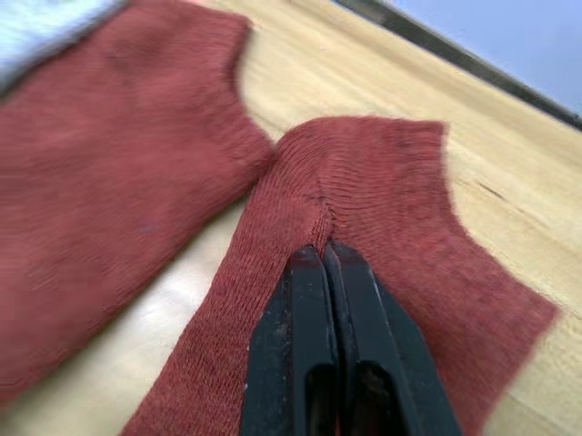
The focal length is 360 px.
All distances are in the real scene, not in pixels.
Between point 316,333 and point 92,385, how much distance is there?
69 millimetres

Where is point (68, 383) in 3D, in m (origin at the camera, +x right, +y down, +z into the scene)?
(-0.059, 0.045, 0.093)

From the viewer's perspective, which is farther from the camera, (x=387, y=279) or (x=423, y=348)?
(x=387, y=279)

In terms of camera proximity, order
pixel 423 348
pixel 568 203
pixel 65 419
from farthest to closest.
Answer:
pixel 568 203 → pixel 65 419 → pixel 423 348

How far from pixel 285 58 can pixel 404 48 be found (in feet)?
0.17

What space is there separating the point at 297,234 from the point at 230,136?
0.04 m

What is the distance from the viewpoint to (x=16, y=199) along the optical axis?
0.348 ft

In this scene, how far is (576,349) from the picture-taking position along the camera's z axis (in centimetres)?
10.4

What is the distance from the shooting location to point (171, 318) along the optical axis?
101 mm

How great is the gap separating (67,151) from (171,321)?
6.6cm

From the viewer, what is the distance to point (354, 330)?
0.06m

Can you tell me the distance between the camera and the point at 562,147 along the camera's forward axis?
13.8cm

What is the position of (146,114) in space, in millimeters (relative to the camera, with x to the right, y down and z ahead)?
(-50, -35, 123)

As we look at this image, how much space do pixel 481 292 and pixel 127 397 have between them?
9.9cm

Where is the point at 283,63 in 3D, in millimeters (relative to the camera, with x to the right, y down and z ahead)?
(-3, -62, 143)

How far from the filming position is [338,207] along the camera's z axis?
107 millimetres

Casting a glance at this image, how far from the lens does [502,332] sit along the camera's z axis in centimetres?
9.2

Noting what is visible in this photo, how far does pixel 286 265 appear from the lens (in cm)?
9.1

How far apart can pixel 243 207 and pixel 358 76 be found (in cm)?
7.6

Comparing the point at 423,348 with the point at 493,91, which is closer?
the point at 423,348

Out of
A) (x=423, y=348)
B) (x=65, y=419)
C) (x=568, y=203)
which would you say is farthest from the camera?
(x=568, y=203)

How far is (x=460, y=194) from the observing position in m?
0.13

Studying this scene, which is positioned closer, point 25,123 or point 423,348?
point 423,348
